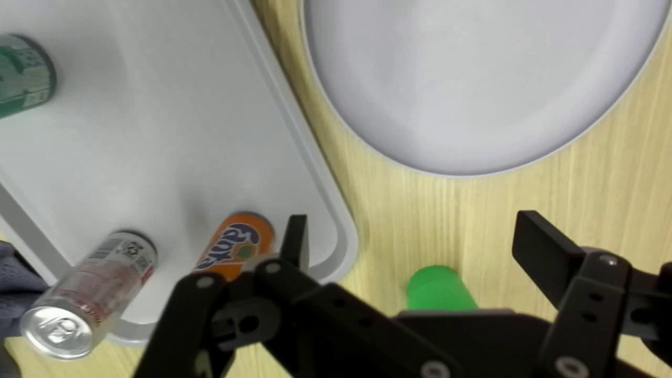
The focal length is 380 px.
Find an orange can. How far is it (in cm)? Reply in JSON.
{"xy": [235, 246], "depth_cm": 30.6}
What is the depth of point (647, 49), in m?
0.287
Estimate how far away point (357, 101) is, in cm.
31.4
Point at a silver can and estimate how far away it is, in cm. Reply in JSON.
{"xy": [96, 294], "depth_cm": 29.7}
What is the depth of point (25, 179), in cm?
35.1
